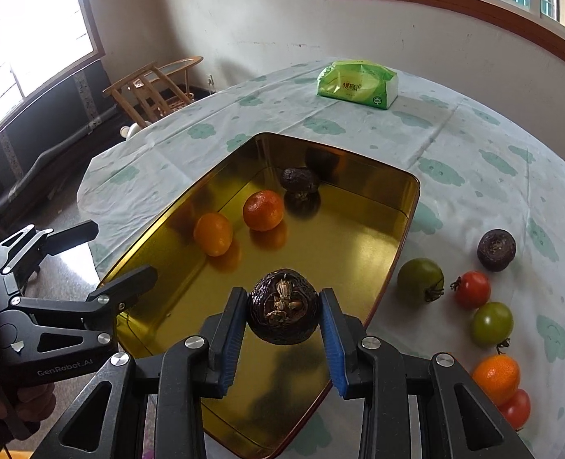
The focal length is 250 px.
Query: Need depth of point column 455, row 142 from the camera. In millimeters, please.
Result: 303
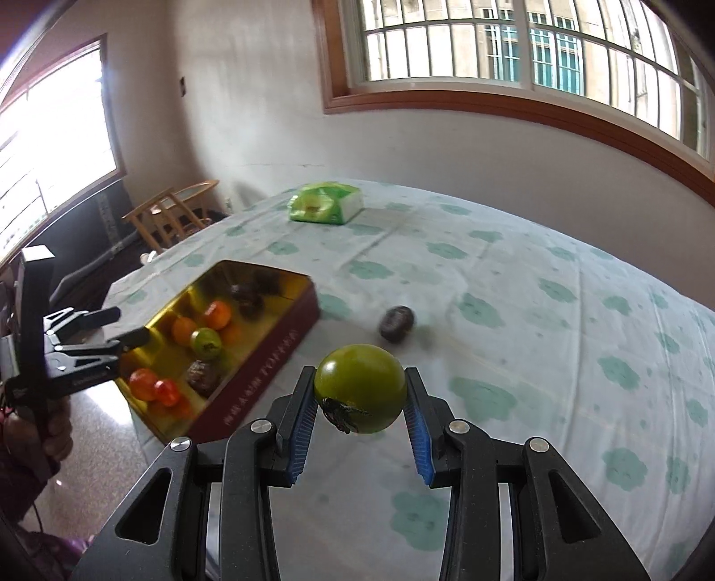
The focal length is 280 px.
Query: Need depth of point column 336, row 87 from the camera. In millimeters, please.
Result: 860
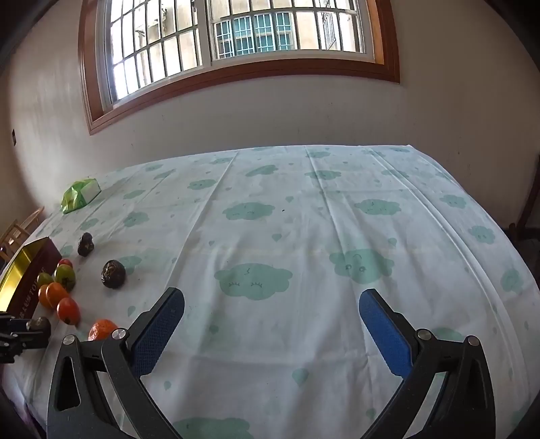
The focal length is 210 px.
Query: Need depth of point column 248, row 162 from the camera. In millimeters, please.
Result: 461
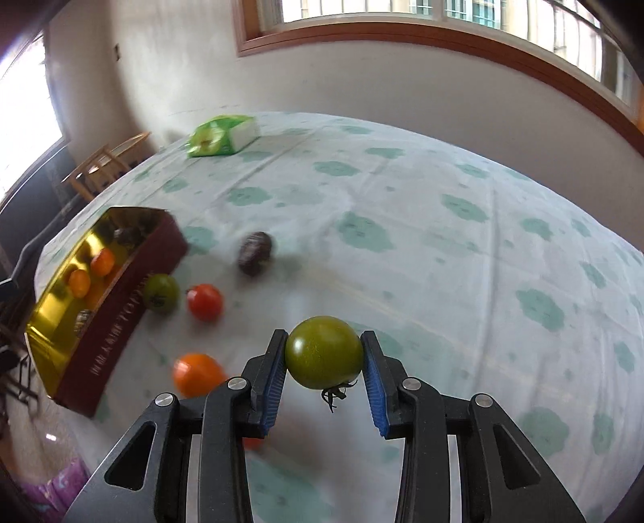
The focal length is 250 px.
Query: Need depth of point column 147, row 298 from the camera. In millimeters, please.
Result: 177
